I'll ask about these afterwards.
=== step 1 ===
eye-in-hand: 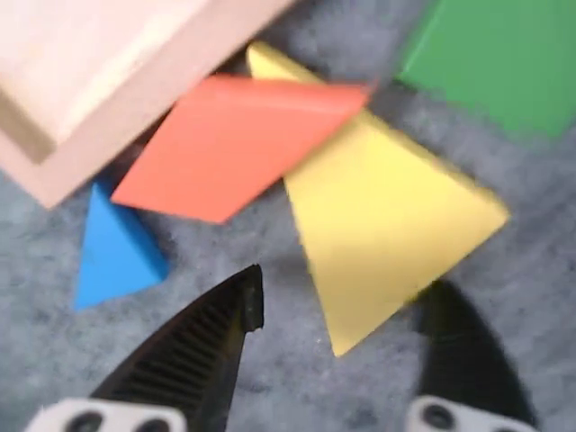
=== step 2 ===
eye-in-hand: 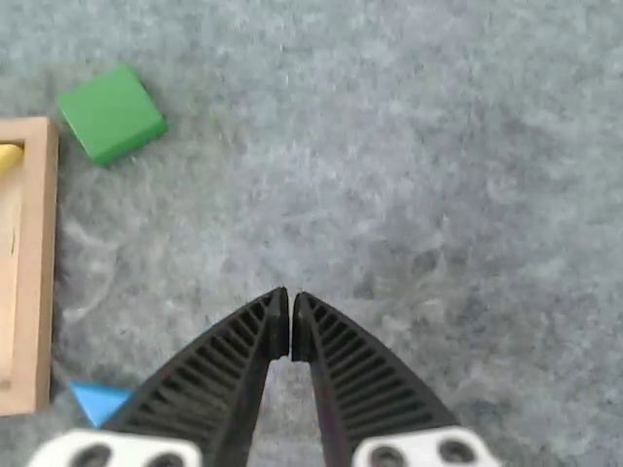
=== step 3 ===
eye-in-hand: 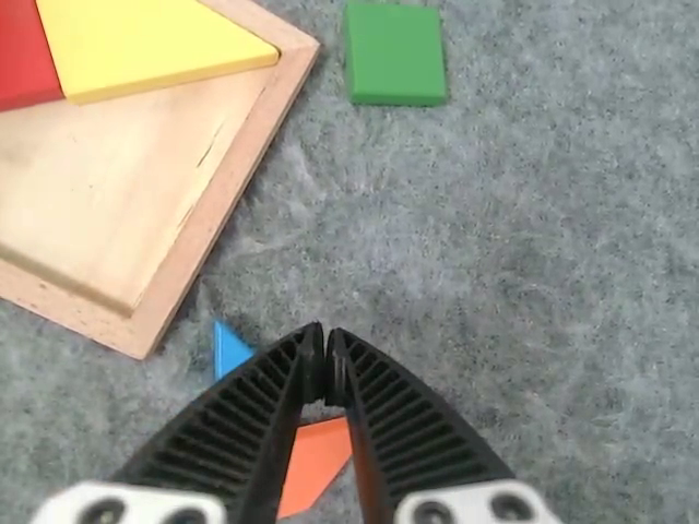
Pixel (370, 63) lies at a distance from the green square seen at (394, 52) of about 10 millimeters.
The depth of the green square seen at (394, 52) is 180 millimeters.
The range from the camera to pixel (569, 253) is 194 millimeters.
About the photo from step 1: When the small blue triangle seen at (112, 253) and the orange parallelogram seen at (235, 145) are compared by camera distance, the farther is the small blue triangle.
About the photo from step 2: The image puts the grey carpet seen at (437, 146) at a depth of 205 millimeters.
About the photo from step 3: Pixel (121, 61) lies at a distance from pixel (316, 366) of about 118 millimeters.
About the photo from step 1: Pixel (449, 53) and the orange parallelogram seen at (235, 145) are 49 millimeters apart.
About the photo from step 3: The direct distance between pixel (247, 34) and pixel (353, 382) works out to 125 millimeters.
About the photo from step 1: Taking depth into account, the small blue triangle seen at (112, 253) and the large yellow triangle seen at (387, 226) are 79 millimeters apart.
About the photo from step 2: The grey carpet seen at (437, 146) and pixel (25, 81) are 194 millimeters apart.
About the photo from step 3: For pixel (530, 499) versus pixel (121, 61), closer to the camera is pixel (530, 499).
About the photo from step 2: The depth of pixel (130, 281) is 188 millimeters.
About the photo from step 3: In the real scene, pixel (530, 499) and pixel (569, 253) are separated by 139 millimeters, point to point.
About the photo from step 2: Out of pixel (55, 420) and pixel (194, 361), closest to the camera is pixel (194, 361).
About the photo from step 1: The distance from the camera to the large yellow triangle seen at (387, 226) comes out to 104 millimeters.
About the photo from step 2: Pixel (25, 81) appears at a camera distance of 207 millimeters.
